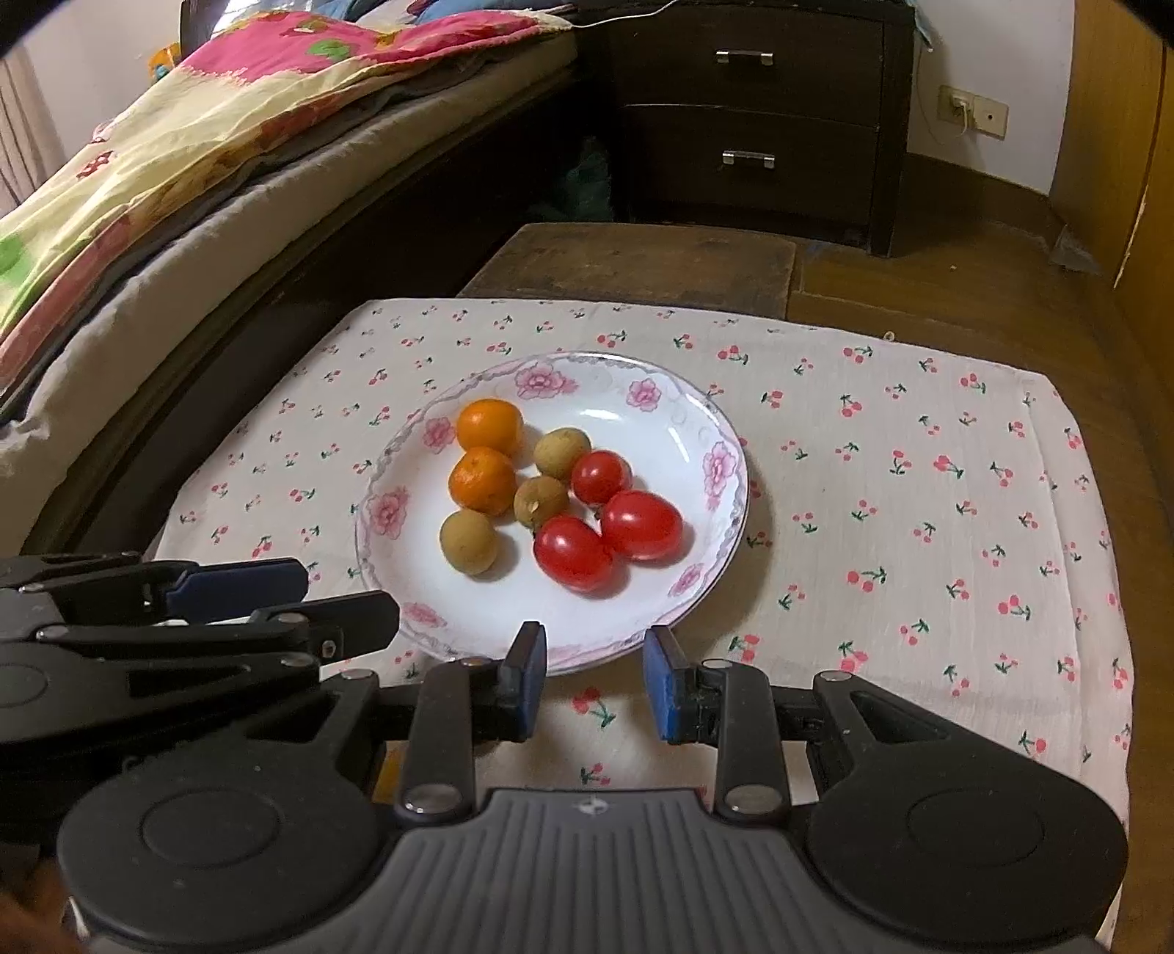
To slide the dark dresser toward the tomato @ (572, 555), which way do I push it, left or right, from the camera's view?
left
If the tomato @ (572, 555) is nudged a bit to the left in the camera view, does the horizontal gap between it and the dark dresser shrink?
no
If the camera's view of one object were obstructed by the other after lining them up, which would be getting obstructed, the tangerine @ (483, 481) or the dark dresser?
the dark dresser
